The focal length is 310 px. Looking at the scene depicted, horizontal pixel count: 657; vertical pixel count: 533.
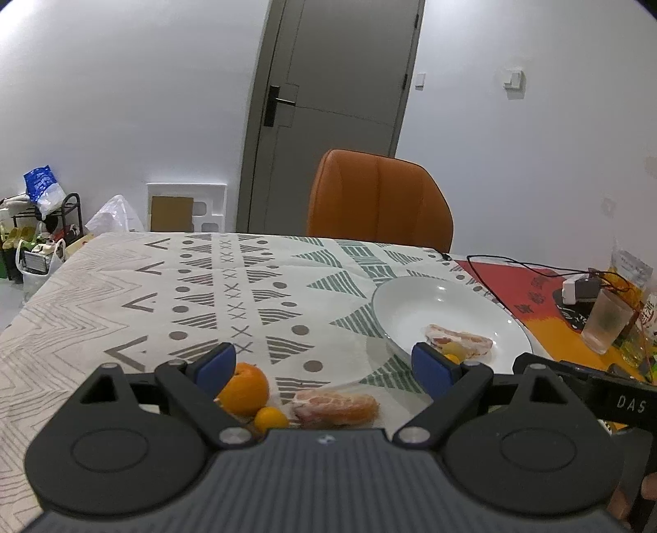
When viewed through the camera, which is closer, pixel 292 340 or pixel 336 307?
pixel 292 340

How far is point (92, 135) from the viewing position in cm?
118.7

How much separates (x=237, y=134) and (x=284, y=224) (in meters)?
0.599

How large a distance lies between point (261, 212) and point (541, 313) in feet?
4.988

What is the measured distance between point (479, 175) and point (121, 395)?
1332mm

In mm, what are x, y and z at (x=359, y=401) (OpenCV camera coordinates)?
(27, 103, 232)

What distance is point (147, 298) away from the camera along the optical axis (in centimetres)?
31.2

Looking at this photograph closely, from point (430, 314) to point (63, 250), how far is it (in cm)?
166.7

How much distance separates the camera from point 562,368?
13.9 centimetres

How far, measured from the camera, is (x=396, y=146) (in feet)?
5.677

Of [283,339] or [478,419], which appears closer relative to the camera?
[478,419]

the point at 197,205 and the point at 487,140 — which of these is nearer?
the point at 487,140

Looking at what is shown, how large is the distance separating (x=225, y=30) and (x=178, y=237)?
1421 mm

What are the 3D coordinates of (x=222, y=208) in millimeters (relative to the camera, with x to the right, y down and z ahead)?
(-575, -366, 1612)

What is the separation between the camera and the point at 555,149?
734 mm

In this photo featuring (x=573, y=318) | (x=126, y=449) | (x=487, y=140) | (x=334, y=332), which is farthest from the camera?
(x=487, y=140)

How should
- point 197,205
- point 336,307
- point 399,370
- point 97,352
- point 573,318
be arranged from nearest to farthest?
point 97,352 < point 399,370 < point 336,307 < point 573,318 < point 197,205

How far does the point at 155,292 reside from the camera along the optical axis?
1.073 ft

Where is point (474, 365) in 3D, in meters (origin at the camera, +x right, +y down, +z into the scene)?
(0.052, 0.032, 0.094)

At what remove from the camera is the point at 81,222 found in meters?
1.369

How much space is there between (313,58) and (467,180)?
3.401ft

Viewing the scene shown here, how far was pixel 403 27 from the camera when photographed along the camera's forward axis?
4.437 feet

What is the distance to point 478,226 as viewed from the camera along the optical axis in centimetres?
114.0
